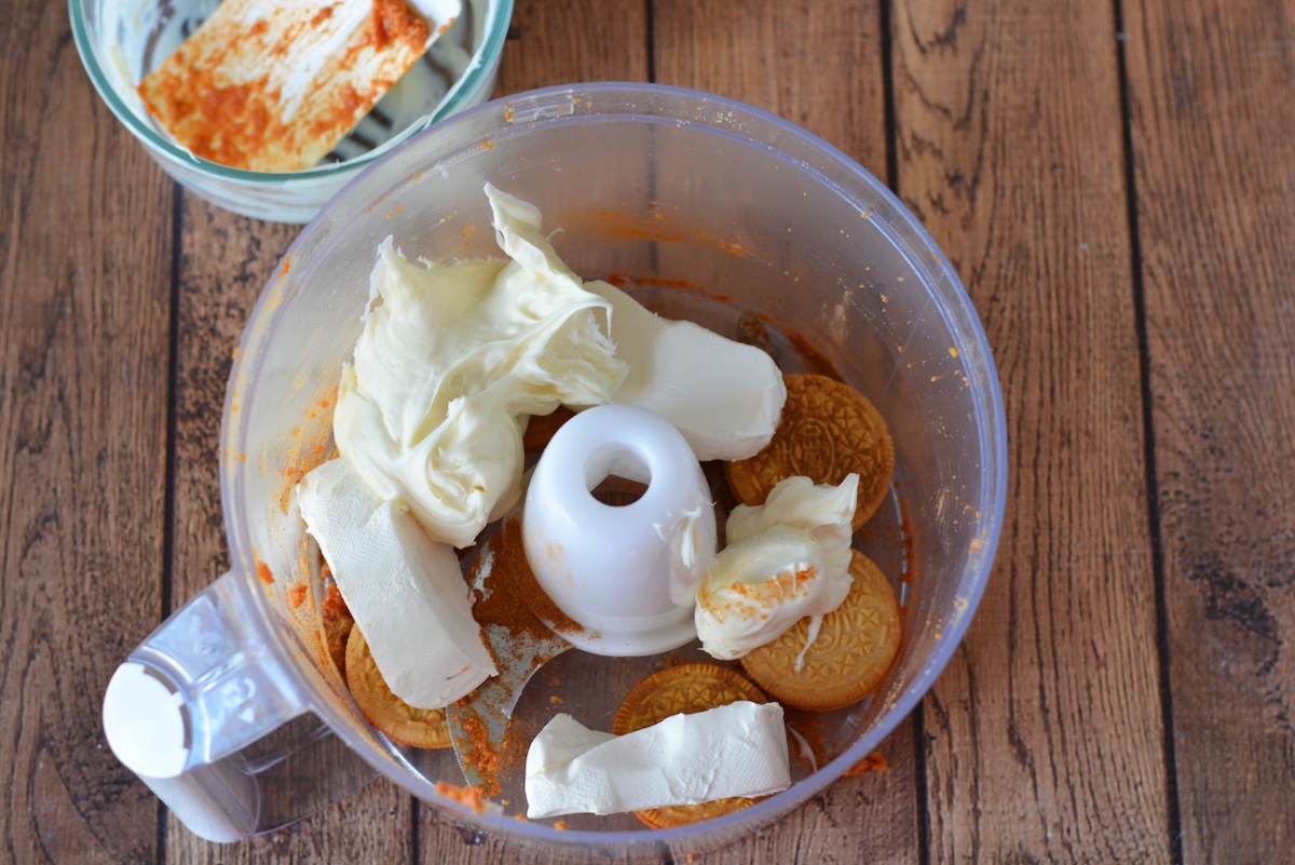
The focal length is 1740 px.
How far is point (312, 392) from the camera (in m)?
0.458
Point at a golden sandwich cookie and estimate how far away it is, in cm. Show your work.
Location: (821, 446)
Opposite edges: (724, 467), (888, 434)
Span in the image = √((888 - 724)² + (467 - 434)²) = 167 px
Real span ≈ 4.5 cm
Distance = focal length · real span / span in the image = 1740 · 4.5 / 167 = 46.9 cm
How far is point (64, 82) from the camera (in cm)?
50.5
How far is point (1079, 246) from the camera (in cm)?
49.9
